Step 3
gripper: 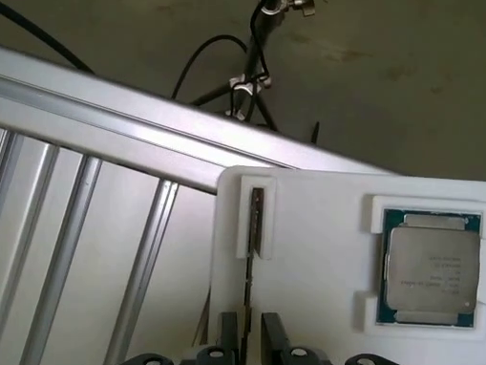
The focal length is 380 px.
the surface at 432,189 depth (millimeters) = 183
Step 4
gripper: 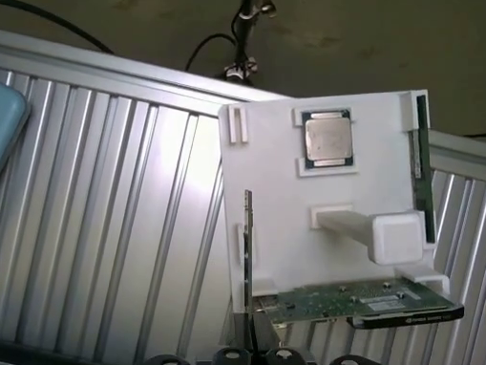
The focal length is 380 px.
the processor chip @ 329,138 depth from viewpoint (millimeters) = 350
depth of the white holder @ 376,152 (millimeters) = 367
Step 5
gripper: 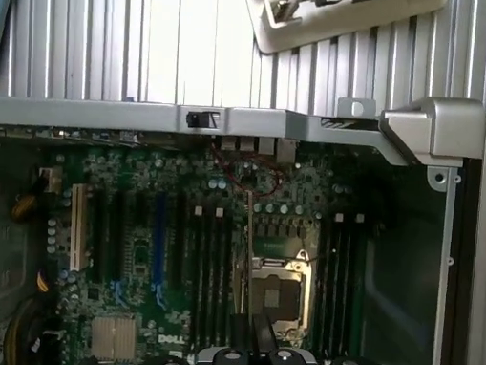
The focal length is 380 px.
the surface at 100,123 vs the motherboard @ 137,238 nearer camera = surface at 100,123
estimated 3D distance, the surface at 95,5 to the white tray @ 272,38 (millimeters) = 188
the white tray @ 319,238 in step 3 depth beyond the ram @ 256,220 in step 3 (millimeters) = 24
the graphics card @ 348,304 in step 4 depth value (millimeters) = 312
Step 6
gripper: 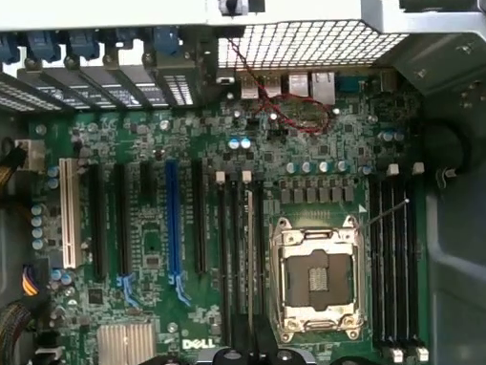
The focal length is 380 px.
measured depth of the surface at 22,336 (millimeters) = 284
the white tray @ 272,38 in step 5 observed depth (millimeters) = 385
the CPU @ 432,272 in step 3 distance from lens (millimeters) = 173
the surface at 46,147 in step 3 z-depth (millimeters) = 180
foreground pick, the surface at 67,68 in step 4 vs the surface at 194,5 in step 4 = surface at 67,68 in step 4
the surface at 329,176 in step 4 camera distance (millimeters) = 362
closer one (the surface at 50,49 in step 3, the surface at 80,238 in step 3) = surface at 80,238 in step 3
